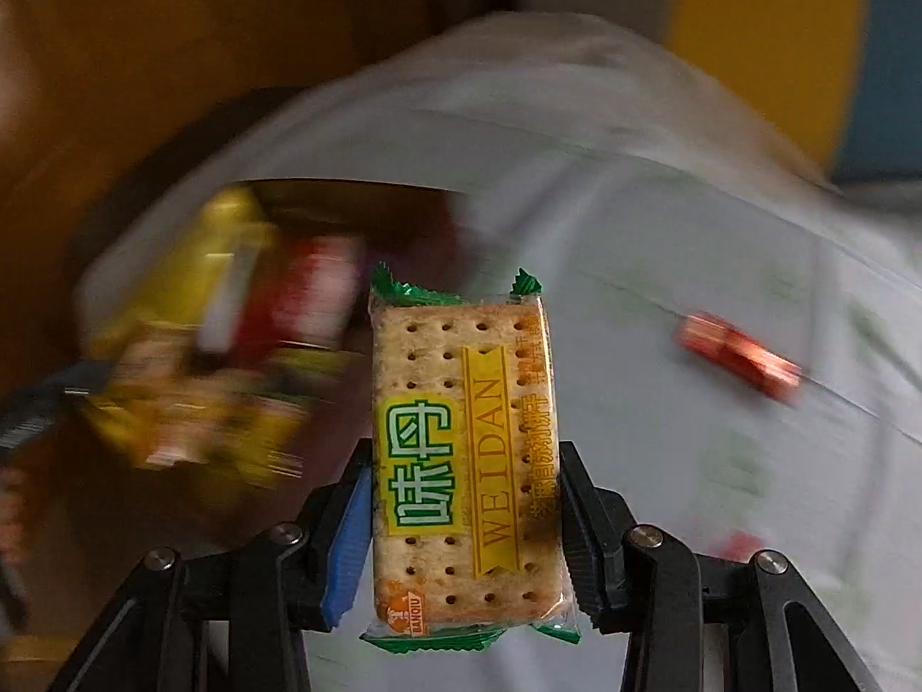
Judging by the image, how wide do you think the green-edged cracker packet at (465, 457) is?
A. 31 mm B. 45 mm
B. 45 mm
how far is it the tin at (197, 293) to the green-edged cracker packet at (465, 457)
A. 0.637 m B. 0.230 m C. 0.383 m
C. 0.383 m
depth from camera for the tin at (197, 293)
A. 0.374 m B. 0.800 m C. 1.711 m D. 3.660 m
A. 0.374 m
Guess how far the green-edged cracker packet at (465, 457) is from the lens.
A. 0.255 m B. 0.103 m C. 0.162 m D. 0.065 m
B. 0.103 m
